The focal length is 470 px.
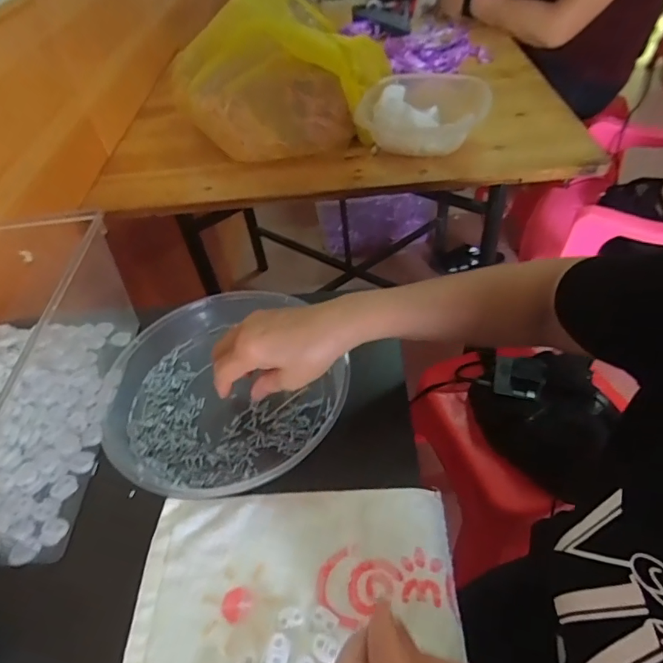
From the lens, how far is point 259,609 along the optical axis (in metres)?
0.34

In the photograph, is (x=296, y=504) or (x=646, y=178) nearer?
(x=296, y=504)

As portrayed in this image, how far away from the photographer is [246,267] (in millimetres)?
1809

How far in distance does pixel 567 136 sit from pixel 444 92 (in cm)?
22.9

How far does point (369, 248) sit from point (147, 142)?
0.88 m

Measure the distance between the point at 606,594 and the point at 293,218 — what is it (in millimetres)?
1565

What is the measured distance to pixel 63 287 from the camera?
0.40m

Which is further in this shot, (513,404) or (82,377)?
(513,404)

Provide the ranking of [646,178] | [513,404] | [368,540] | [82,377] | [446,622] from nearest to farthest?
[446,622] < [368,540] < [82,377] < [513,404] < [646,178]

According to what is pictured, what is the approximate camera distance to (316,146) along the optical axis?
2.701 feet

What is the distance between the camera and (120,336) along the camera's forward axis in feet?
1.78

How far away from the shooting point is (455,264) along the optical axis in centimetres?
169.4

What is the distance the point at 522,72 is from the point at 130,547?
1.17m

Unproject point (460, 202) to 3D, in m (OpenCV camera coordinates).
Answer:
(0.288, -0.290, 1.054)

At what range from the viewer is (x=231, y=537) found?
14.76 inches

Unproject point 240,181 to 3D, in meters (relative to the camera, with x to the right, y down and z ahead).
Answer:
(-0.158, -0.260, 0.817)

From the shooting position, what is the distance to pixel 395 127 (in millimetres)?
754

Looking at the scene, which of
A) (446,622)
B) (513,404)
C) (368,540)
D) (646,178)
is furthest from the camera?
(646,178)

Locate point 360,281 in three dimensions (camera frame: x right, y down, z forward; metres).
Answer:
(0.093, -0.159, 1.492)

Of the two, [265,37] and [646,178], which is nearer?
[265,37]

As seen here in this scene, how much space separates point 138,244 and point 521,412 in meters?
1.12

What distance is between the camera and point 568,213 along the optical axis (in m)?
1.41

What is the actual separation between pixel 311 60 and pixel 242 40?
136 millimetres
